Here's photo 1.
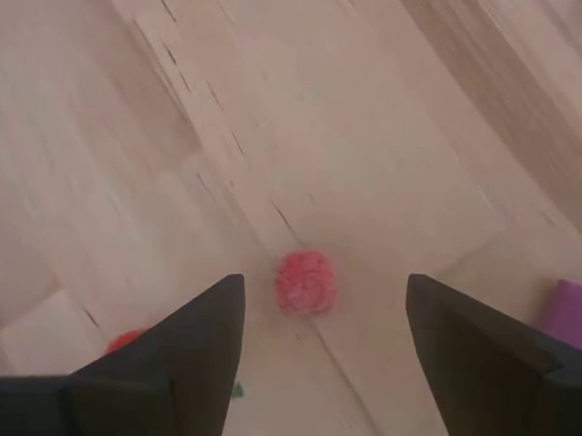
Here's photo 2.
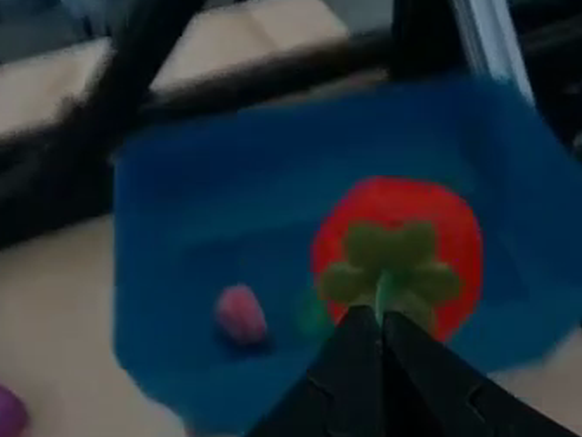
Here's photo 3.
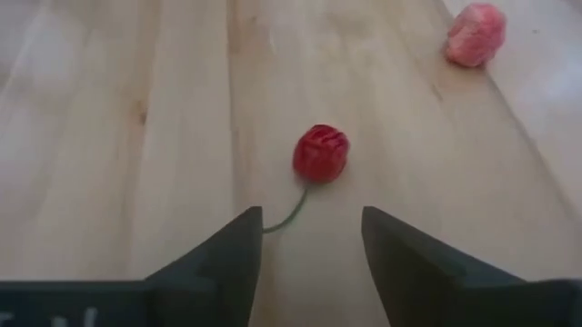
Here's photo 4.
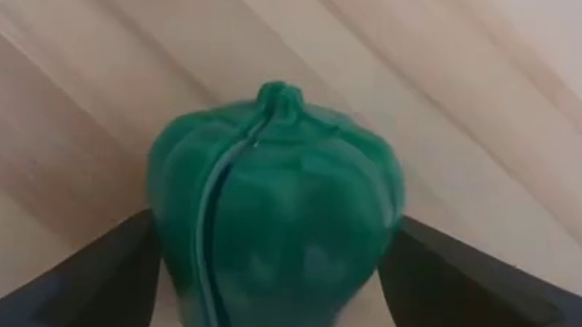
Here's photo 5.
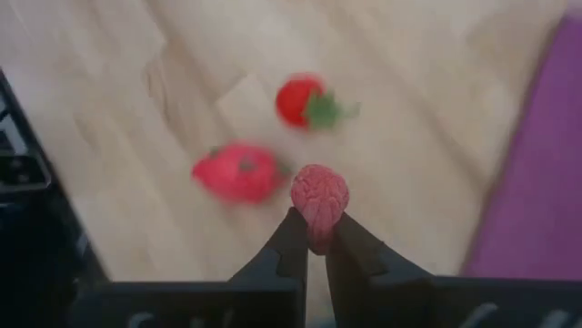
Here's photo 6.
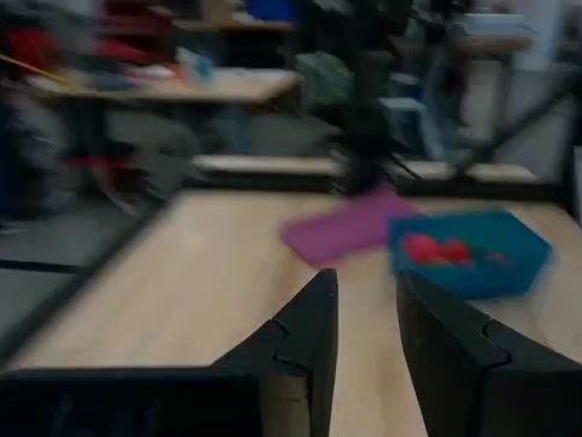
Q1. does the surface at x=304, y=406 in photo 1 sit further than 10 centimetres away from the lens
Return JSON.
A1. {"result": true}

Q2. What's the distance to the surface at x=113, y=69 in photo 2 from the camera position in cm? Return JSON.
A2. {"result_cm": 27.5}

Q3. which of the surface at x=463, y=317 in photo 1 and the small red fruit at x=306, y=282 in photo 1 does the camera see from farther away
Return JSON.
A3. {"result": "small red fruit at x=306, y=282 in photo 1"}

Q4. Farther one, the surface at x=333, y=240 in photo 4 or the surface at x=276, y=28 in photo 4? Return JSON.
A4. {"result": "surface at x=276, y=28 in photo 4"}

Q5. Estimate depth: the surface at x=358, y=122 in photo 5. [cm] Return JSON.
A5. {"result_cm": 22.7}

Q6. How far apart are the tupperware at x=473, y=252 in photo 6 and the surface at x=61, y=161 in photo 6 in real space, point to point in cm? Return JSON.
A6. {"result_cm": 291.4}

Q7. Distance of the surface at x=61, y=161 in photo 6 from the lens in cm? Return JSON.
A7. {"result_cm": 279.1}

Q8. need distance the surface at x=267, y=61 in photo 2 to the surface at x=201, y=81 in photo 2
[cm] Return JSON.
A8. {"result_cm": 4.4}

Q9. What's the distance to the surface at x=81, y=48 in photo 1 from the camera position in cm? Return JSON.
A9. {"result_cm": 19.6}

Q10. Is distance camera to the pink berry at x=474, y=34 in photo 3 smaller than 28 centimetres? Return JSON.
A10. {"result": true}

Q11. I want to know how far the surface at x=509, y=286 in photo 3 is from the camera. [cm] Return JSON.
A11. {"result_cm": 4.6}

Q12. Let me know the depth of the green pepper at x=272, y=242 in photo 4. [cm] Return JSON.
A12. {"result_cm": 8.3}

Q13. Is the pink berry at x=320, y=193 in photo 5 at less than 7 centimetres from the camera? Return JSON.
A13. {"result": false}

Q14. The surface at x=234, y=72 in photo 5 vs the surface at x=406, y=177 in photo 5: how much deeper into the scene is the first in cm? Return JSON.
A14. {"result_cm": 4.0}

